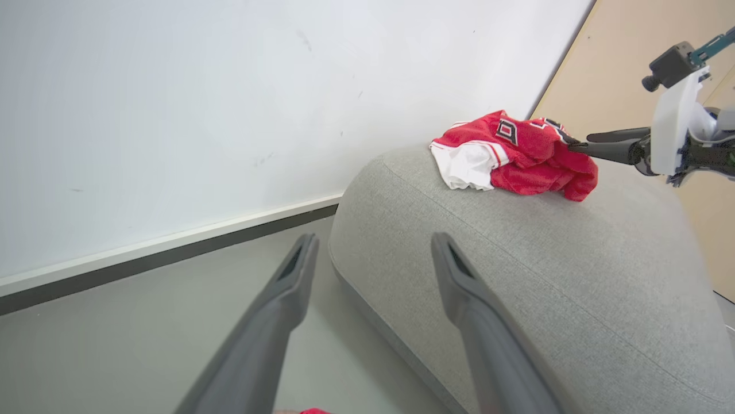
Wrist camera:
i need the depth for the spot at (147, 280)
51.0 cm, roughly.

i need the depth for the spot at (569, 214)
37.9 cm, roughly.

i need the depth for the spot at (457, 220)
36.2 cm, roughly.

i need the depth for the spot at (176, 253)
54.4 cm, roughly.

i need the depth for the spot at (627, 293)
29.3 cm, roughly.

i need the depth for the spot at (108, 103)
34.9 cm, roughly.

